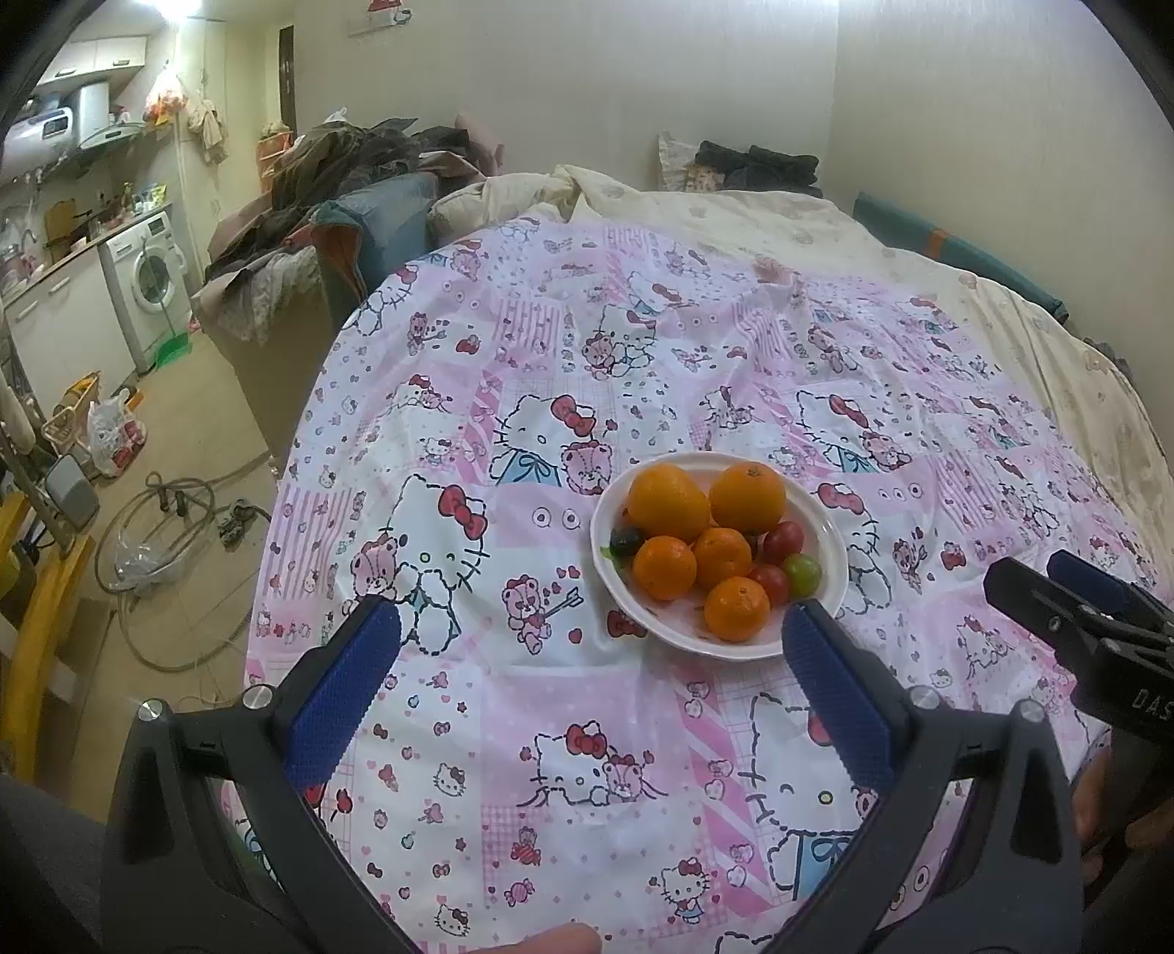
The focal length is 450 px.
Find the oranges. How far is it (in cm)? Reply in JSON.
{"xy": [668, 505], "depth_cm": 31.1}
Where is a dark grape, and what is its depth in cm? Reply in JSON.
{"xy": [626, 541], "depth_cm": 31.1}
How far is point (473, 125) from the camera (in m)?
1.06
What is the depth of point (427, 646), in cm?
24.8
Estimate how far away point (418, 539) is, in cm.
29.6
